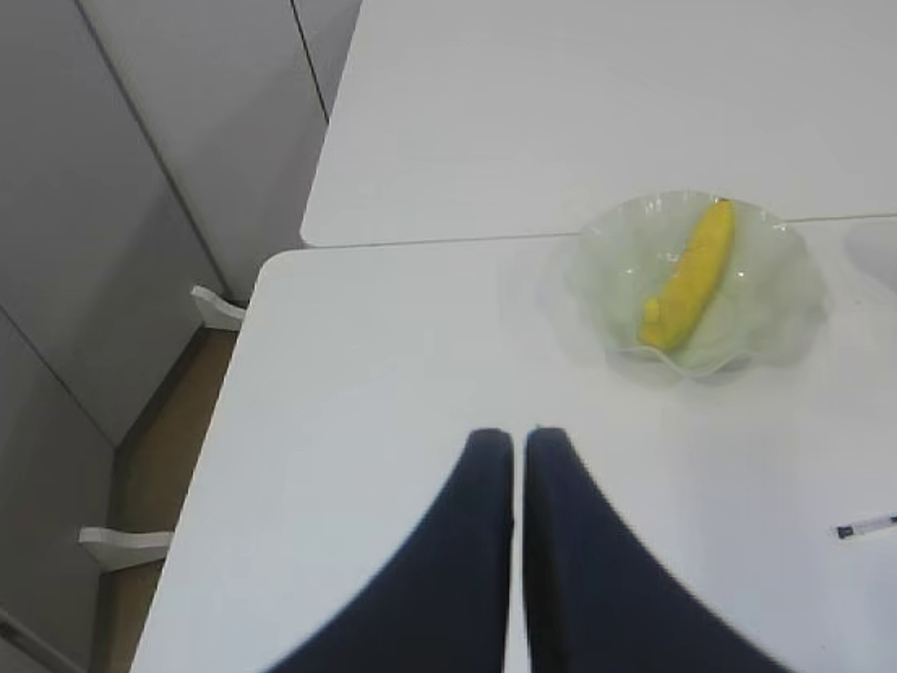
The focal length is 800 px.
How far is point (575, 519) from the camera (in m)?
0.090
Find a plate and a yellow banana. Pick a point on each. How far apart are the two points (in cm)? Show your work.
Plate: at (763, 312), depth ≈ 70.7 cm
Yellow banana: at (672, 315), depth ≈ 66.6 cm
Offset in the image plane ≈ 8.8 cm
Depth offset = 70.7 − 66.6 = 4.1 cm
Straight-line distance = √(offset in the image plane² + depth offset²) = √(8.8² + 4.1²) = 9.7 cm
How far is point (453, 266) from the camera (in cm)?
80.6
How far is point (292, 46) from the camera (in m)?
1.349
